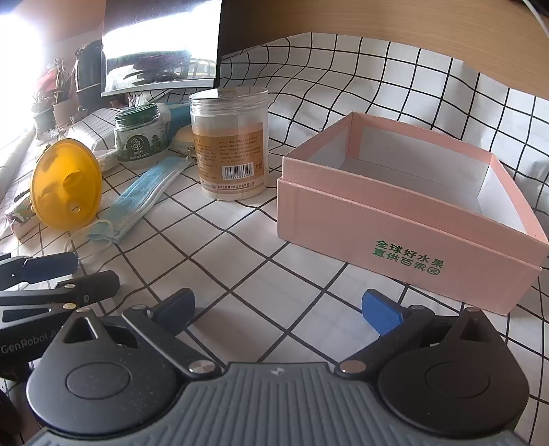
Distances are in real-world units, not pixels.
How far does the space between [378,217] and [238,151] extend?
0.136m

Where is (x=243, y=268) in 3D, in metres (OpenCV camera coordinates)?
(-0.023, 0.024, 0.180)

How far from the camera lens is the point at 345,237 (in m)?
0.167

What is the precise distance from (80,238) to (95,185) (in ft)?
0.214

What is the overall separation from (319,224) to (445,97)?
0.873 ft

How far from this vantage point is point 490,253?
11.3 centimetres

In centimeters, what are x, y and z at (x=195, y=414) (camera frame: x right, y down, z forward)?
(-1.6, 3.6, 4.0)

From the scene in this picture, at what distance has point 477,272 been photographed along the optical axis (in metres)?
0.125

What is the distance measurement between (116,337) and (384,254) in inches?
6.11

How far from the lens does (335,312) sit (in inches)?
5.92

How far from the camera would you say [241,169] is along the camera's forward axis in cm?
23.0

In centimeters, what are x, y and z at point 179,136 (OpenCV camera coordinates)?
(-13.5, -13.8, 32.2)

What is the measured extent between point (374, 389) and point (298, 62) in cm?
46.4

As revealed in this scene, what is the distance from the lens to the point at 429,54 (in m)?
0.232

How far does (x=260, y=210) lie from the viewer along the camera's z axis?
23.3 centimetres

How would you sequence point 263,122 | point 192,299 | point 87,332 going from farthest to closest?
point 263,122 > point 192,299 > point 87,332

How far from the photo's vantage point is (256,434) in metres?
0.036

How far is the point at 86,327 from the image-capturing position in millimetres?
67

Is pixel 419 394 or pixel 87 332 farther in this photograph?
pixel 87 332

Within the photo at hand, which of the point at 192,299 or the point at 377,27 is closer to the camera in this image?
the point at 192,299

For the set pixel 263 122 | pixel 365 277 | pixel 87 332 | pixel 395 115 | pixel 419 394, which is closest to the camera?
pixel 419 394

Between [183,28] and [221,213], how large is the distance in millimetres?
392
